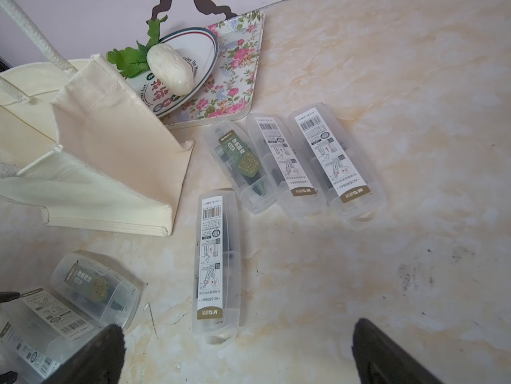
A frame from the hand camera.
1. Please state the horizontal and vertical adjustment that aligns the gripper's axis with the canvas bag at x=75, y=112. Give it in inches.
5.6 inches left; 2.4 inches up
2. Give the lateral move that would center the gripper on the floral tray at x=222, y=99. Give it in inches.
1.0 inches left
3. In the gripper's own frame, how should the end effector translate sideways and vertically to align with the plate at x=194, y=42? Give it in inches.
3.1 inches left; 5.3 inches up
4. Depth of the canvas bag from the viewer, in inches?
8.0 inches
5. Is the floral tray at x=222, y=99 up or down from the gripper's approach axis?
up
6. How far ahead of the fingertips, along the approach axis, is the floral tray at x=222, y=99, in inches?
12.0 inches
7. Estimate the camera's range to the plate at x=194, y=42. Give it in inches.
15.9 inches
